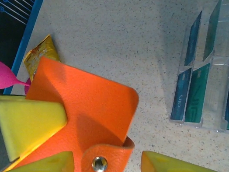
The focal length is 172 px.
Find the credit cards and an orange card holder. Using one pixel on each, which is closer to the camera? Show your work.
Credit cards: at (193, 99), depth ≈ 26.1 cm
Orange card holder: at (82, 103), depth ≈ 10.8 cm
Comparison: 10.8 < 26.1
Closer to the camera: orange card holder
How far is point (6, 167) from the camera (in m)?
0.090
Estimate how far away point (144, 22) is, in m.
0.384
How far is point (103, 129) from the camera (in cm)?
10.6
